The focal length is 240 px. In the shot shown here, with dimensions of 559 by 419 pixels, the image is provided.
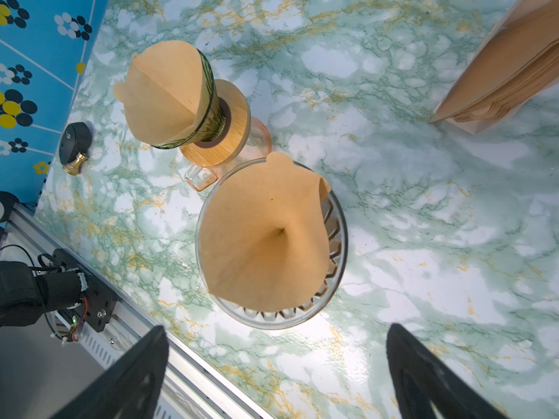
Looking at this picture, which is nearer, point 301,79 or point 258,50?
point 301,79

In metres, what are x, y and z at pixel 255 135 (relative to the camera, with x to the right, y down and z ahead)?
(-0.037, -0.109, 0.363)

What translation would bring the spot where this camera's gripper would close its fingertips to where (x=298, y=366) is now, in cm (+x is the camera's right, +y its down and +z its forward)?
(2.7, 14.7, 22.1)

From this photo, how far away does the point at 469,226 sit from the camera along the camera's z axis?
266 millimetres

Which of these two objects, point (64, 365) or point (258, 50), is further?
point (64, 365)

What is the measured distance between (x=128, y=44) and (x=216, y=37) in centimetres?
22.8

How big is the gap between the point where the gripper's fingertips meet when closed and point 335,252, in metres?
0.072

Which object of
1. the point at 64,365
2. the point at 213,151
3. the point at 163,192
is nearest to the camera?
the point at 213,151

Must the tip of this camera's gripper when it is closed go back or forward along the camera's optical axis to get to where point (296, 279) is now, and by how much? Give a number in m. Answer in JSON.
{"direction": "forward", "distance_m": 0.076}

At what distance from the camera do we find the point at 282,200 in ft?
0.613

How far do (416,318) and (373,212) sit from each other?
0.125 metres

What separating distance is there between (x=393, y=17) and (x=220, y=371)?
1.738 ft

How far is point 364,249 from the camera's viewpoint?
0.300 m

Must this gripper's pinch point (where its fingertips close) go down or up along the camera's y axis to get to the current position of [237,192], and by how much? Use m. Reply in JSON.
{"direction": "up", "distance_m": 0.060}

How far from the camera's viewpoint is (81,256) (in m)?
0.476

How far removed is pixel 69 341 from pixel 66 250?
0.550ft

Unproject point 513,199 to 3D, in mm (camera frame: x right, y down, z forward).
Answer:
(253, -11, 255)

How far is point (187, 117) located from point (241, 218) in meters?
0.148

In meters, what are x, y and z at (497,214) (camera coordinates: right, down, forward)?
(0.238, 0.005, 0.259)

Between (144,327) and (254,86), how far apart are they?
0.427m

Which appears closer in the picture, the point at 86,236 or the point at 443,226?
the point at 443,226

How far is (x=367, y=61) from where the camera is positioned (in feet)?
1.044

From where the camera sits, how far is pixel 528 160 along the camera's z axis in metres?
0.254

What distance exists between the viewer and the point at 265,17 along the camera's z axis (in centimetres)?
37.9

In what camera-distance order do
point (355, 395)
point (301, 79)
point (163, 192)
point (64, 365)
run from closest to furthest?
point (355, 395), point (301, 79), point (163, 192), point (64, 365)

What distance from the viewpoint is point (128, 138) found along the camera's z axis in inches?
18.15

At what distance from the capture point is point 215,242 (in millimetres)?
172
